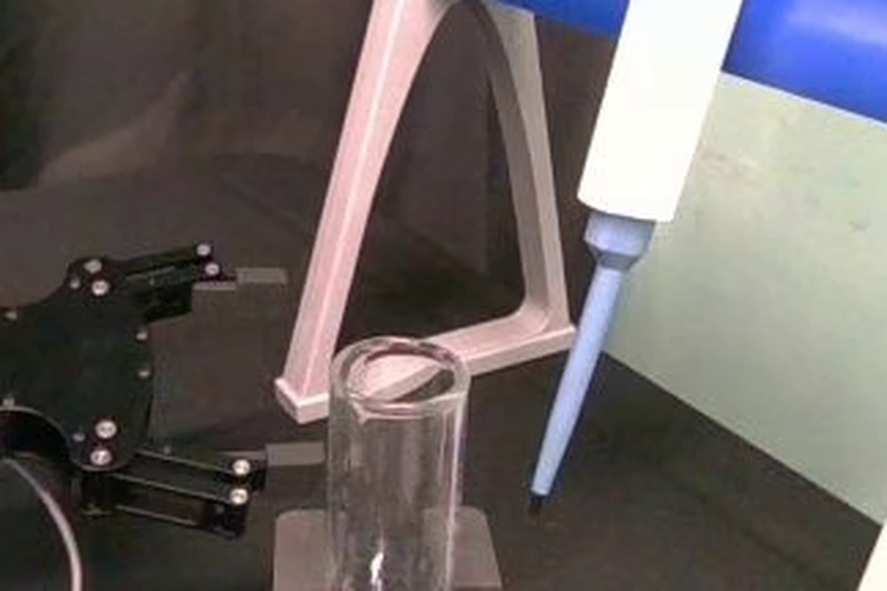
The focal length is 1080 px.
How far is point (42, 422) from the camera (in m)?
0.33
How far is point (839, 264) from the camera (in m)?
0.78
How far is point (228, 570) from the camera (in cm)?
41.3
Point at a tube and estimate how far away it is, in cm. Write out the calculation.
Pixel: (395, 436)
Edge pixels: (331, 550), (451, 553)
Apparent span = sqrt((451 - 331)^2 + (553 - 550)^2) = 120 px
Physical span: about 1.6 cm
Distance from the camera = focal length * physical span / apparent span = 1080 * 1.6 / 120 = 14.4 cm
